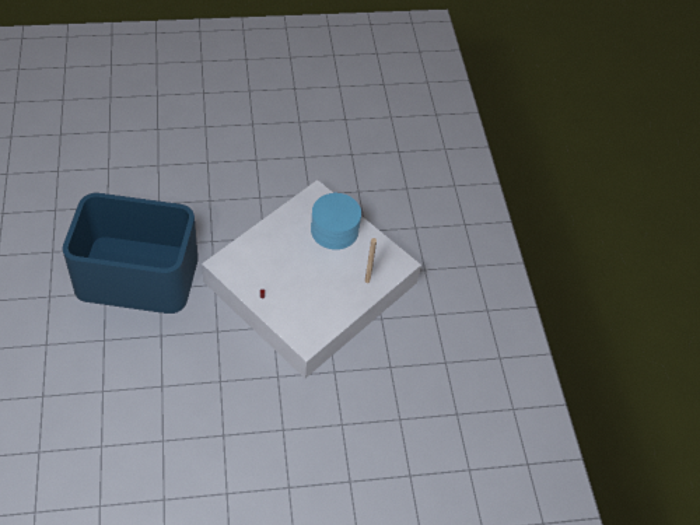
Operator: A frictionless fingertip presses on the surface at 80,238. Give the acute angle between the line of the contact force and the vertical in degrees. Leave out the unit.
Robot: 90
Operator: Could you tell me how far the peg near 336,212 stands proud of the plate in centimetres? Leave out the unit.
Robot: 3.0
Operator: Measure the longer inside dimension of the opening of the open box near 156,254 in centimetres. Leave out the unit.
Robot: 10.2
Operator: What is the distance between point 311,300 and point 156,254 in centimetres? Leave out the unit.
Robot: 17.1
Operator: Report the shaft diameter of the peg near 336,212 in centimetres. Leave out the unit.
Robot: 4.8
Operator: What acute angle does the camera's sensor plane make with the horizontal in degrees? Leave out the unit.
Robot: 35
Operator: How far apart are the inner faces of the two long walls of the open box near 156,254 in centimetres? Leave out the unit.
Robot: 7.0
